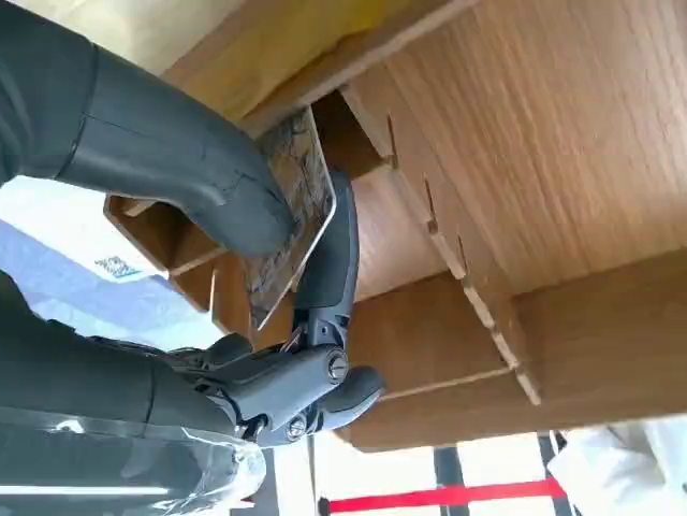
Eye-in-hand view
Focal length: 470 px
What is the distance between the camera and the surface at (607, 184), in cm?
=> Estimated at 20.0 cm.
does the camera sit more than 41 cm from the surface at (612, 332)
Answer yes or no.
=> No.
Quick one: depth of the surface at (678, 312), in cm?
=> I'd say 21.8 cm.
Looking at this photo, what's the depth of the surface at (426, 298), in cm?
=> Somewhere near 24.1 cm.
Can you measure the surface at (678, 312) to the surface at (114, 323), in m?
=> Roughly 2.342 m.
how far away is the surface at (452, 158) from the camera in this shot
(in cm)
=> The camera is 19.5 cm from the surface at (452, 158).
